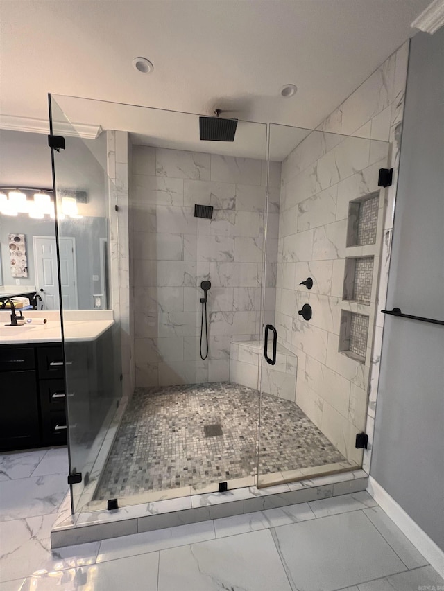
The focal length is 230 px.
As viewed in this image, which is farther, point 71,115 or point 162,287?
point 162,287

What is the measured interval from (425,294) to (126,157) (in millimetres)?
2480

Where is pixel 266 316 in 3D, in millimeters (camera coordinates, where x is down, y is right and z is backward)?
(218, 446, -2357)

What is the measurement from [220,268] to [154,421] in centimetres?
165

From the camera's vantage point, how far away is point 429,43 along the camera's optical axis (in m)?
1.12

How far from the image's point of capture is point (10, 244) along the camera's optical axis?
190 centimetres

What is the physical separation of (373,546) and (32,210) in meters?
3.20

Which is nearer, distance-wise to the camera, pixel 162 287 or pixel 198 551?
pixel 198 551

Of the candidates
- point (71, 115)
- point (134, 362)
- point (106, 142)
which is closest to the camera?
point (71, 115)

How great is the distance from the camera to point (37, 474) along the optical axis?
5.20 feet

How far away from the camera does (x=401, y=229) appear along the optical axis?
128cm

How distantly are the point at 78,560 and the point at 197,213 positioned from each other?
102 inches

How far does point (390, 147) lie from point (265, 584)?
2.29 metres

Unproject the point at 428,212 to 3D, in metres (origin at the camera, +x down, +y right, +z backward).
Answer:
(-0.41, 1.01, -1.14)

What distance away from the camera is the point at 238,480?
1451 mm

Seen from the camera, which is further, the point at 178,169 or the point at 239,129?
the point at 178,169

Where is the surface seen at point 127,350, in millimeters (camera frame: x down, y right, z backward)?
(563, -954, -2361)

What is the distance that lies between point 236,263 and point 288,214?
0.74 metres

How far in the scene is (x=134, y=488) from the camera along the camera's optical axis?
1404mm

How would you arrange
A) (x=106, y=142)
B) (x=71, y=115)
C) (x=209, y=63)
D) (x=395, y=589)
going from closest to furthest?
(x=395, y=589), (x=209, y=63), (x=71, y=115), (x=106, y=142)

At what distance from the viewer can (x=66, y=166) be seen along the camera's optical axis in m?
1.35

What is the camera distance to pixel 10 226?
6.22ft

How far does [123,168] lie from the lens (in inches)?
85.4
